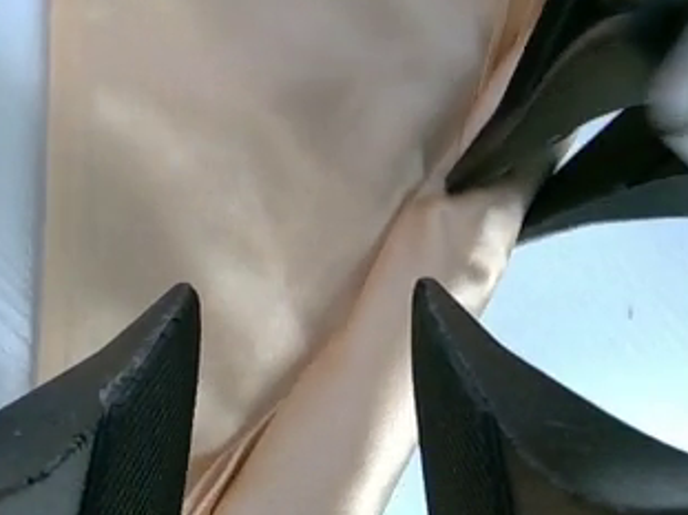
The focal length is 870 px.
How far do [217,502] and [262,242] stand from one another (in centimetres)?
6.8

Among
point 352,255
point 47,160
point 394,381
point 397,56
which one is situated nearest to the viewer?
point 47,160

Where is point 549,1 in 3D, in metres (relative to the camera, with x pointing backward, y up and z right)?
(-0.254, 0.076, 0.061)

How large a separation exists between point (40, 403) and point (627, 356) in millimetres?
257

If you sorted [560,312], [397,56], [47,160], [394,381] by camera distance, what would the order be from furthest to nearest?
[560,312] > [397,56] > [394,381] > [47,160]

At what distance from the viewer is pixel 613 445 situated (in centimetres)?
8.4

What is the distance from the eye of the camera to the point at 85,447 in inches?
3.25

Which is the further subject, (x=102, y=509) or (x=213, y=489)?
(x=213, y=489)

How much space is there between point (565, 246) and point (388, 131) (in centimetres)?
8.2

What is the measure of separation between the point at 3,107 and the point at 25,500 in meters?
0.158

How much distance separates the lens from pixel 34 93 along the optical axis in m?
0.206

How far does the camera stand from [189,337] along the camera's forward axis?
14.0 cm

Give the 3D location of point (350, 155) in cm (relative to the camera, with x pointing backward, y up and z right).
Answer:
(-25.8, 3.1, 0.2)

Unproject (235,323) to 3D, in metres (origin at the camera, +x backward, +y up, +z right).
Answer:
(-0.228, -0.017, -0.029)

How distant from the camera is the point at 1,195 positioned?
0.652 ft

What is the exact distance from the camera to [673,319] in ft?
1.092

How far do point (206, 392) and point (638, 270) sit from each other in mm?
180

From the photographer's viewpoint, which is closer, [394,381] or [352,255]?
[394,381]

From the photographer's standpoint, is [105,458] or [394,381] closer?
[105,458]

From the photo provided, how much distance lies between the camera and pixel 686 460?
81 mm

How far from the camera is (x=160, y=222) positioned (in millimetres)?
220

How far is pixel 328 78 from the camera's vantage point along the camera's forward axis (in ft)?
0.846

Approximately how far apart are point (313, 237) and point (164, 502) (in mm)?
133
